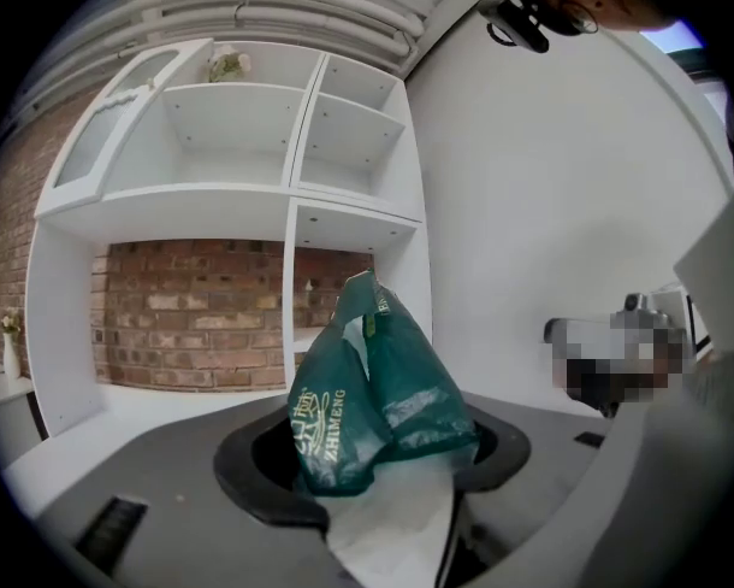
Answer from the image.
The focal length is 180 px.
Going by depth from the camera, is the surface at (280,146) the nearer one relative to the surface at (445,297)? Return a boolean.
True

Going by depth from the camera, is the surface at (486,140) the nearer one relative to the surface at (326,423)? Return a boolean.
False

Going by depth from the camera, is the surface at (481,334) the nearer one relative to the surface at (237,306)? Return a boolean.
False

